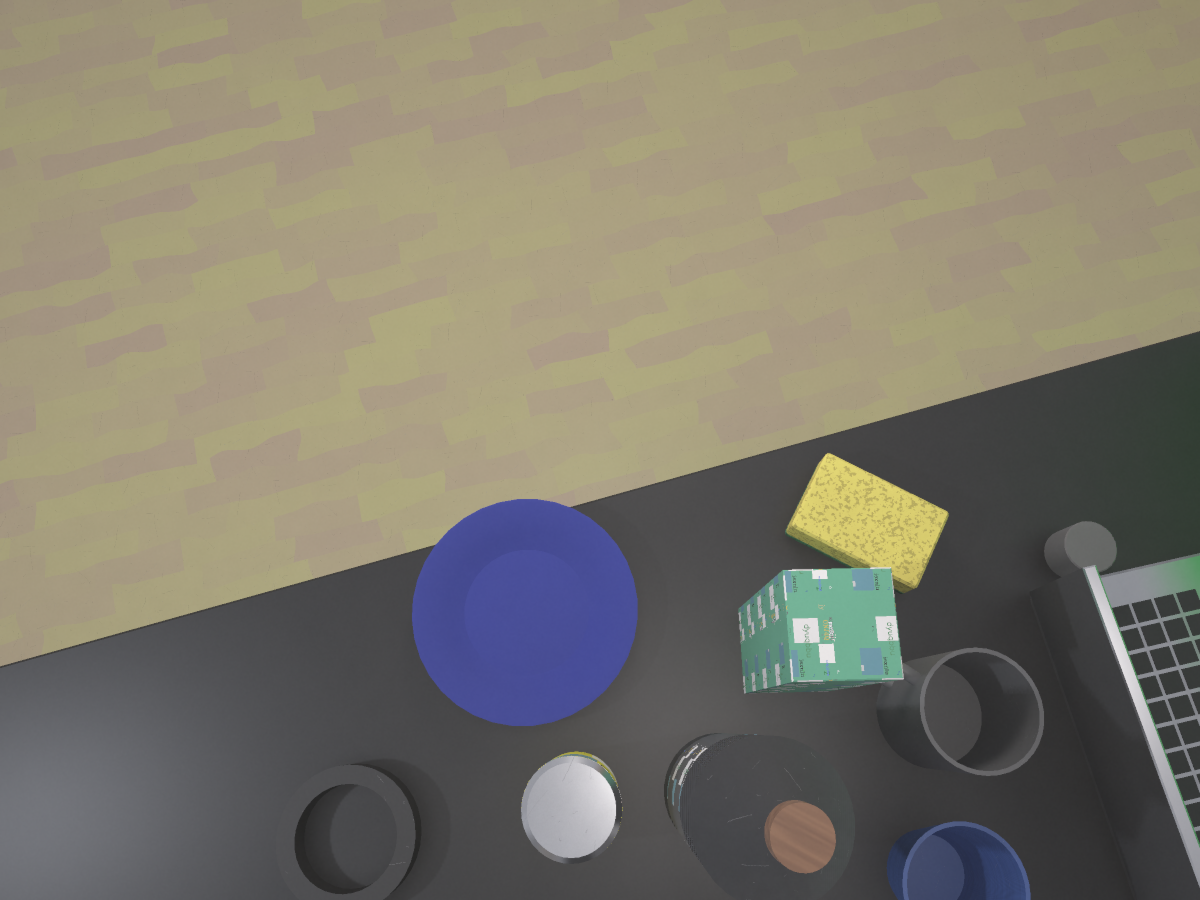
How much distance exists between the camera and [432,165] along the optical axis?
1.931 metres

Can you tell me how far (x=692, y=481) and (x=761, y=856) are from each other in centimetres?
38.2

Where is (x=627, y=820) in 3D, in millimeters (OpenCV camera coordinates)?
(21, 284, 720)

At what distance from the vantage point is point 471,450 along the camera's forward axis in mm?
1757

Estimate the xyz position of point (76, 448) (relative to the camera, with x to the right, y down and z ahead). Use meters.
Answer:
(-0.982, -0.003, 1.761)

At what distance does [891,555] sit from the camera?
0.742 m

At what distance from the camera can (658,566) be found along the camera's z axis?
2.546 ft

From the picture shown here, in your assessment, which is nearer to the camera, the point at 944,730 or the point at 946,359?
the point at 944,730

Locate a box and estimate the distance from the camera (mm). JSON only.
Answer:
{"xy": [821, 631], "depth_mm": 565}

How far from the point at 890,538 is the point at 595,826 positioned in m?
0.323

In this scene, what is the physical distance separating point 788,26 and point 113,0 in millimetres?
1471

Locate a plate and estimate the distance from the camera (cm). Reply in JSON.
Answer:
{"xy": [524, 612], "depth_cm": 76.2}

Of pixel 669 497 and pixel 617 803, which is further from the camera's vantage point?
pixel 669 497

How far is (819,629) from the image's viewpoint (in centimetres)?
56.5

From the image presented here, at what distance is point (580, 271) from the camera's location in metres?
1.862

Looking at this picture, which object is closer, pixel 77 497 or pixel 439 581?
pixel 439 581

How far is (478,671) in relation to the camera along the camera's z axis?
0.744 m

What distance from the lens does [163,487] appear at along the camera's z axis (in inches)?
68.46

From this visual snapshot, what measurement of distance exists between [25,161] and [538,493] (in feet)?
4.208
